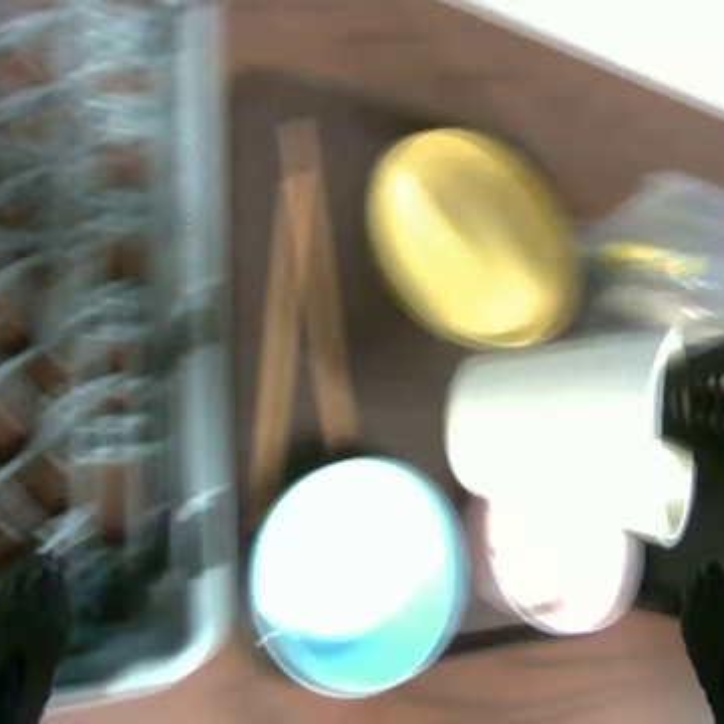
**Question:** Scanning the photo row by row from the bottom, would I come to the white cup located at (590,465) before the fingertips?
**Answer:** no

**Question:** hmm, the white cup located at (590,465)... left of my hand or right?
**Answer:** right

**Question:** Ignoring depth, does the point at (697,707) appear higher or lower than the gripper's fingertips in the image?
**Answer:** lower

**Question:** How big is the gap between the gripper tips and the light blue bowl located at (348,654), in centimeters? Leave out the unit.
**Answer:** 30.1

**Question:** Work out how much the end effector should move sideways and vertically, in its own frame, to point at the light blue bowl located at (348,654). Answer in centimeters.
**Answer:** left: 1.1, down: 23.7

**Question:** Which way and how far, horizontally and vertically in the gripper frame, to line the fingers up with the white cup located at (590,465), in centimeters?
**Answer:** right: 9.4, down: 8.8

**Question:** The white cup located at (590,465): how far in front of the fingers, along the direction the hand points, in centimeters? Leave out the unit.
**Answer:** 15.8

